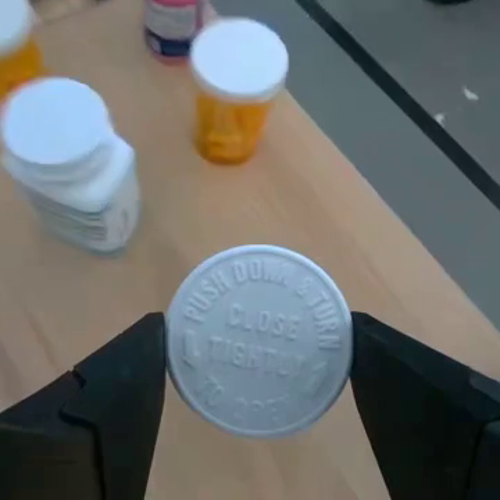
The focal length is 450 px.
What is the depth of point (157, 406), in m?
0.091
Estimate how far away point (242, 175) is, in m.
0.262
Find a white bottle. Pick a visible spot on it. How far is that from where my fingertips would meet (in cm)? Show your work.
Where the fingertips would meet: at (262, 328), depth ≈ 10.9 cm
White bottle: at (70, 160), depth ≈ 16.1 cm
Forward = object depth − fingertip depth = 16.1 − 10.9 = 5.2 cm
Right of the fingertips ≈ -6.4 cm
Down from the fingertips ≈ -5.1 cm
Total distance = √(forward² + right² + down²) = √(5.2² + (-6.4)² + (-5.1)²) = 9.7 cm
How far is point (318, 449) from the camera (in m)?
0.212
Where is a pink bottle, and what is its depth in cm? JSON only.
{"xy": [171, 32], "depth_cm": 26.3}
